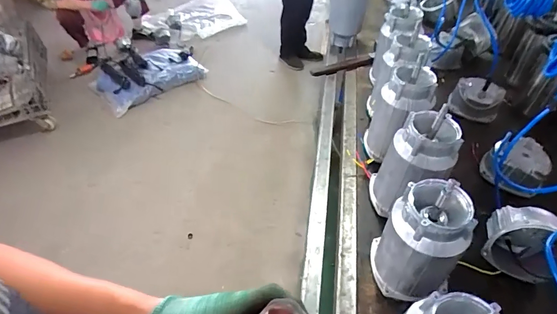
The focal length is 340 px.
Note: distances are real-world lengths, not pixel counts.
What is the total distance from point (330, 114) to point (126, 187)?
1540mm

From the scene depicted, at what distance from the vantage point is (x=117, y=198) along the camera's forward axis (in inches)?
81.23

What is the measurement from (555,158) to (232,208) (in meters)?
1.364

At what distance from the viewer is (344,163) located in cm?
86.0

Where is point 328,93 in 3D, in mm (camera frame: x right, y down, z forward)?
(152, -193, 1043)

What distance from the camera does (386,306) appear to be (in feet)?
2.003

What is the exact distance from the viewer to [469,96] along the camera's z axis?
0.959m

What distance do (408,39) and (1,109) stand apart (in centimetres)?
234.0

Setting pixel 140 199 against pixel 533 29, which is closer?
pixel 533 29

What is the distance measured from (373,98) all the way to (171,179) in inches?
58.32

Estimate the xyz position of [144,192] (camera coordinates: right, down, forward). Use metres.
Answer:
(-0.804, 0.214, 2.056)

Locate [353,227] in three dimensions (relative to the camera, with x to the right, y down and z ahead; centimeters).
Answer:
(16.0, 14.9, 72.7)

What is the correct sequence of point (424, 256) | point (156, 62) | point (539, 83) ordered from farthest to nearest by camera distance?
point (156, 62), point (539, 83), point (424, 256)

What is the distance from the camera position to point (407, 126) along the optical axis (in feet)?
2.112

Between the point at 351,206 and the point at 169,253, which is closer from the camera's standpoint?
the point at 351,206

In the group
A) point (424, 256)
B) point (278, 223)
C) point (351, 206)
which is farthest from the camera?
point (278, 223)

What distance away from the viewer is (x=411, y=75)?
2.478 ft

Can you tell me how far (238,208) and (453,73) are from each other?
3.899 ft

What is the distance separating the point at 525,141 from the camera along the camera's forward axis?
0.798 metres

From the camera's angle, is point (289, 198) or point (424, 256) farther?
point (289, 198)

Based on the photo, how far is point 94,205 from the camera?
209.4 centimetres

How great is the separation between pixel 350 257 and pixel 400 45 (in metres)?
0.522

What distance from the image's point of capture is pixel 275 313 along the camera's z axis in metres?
0.356
